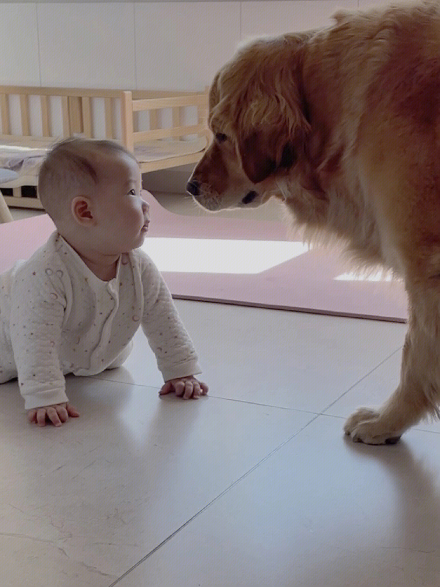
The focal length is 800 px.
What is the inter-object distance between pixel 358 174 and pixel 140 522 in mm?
625

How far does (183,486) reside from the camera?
120 centimetres

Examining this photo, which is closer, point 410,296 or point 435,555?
point 435,555

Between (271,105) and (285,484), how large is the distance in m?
0.60

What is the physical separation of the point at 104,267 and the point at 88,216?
0.11m

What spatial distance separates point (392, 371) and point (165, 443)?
55cm

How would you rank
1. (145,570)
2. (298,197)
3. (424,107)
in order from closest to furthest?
(145,570), (424,107), (298,197)

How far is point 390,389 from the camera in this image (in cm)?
156

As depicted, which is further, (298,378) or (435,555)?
(298,378)

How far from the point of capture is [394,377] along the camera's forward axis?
162cm

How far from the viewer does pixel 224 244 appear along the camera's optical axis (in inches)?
113

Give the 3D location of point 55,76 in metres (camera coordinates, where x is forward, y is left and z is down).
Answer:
(4.65, 0.95, -1.26)

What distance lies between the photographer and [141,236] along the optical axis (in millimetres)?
1516

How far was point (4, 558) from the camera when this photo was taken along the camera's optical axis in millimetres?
1017

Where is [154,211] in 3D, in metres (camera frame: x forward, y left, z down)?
(3.37, 0.28, -0.34)

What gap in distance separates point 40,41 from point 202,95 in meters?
1.29

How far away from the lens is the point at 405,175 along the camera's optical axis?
3.89 ft

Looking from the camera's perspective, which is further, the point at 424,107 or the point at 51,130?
the point at 51,130

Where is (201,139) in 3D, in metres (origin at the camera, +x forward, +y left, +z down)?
(4.10, 0.09, -0.79)

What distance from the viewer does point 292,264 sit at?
2551mm

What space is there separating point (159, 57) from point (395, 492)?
3.49 meters

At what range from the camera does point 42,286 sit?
1471mm

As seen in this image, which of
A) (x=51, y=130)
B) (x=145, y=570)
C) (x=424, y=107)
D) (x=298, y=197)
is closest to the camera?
(x=145, y=570)
